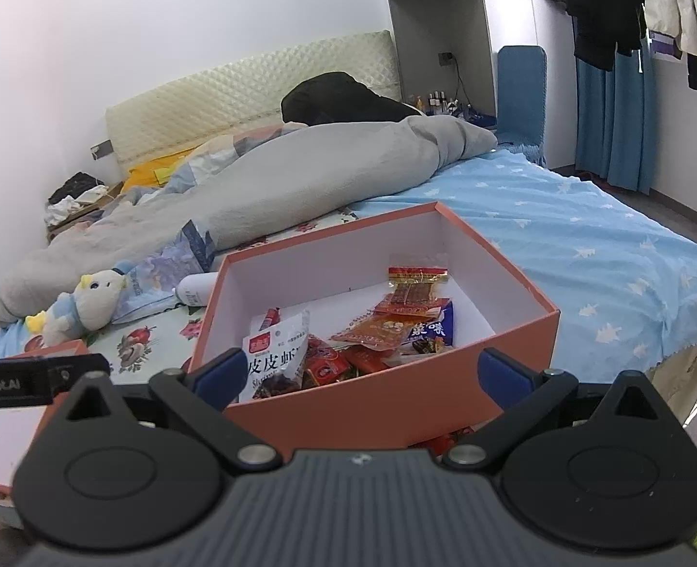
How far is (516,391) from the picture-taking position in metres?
0.10

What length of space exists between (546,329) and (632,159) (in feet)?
7.23

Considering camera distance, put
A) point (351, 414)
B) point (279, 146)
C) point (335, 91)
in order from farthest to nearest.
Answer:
point (335, 91)
point (279, 146)
point (351, 414)

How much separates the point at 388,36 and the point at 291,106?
101.2cm

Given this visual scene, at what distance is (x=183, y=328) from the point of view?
0.58 metres

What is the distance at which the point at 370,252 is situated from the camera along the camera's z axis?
0.55 metres

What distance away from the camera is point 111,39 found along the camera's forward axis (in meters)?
1.45

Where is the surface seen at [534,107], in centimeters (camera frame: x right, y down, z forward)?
(92.5, -87.1, 145.8)

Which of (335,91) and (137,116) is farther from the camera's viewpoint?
(137,116)

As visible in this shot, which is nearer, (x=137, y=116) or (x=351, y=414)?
(x=351, y=414)

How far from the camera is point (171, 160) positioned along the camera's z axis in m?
1.71

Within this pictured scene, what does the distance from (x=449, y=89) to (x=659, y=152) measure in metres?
1.45

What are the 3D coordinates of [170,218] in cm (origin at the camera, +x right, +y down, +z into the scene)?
(-46.8, -16.4, 84.7)

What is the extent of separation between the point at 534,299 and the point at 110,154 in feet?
8.02

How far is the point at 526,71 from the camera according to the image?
1402mm

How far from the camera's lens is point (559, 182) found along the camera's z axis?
2.484 ft

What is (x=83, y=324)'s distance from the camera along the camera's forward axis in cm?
57.7

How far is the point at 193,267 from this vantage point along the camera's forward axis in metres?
0.64

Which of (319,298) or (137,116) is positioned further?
(137,116)

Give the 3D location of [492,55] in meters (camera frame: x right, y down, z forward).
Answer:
(0.779, -1.239, 1.562)

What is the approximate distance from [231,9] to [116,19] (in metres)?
0.77

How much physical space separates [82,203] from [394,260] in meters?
1.95

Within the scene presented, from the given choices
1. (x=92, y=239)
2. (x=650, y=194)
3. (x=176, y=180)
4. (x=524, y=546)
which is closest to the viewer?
(x=524, y=546)
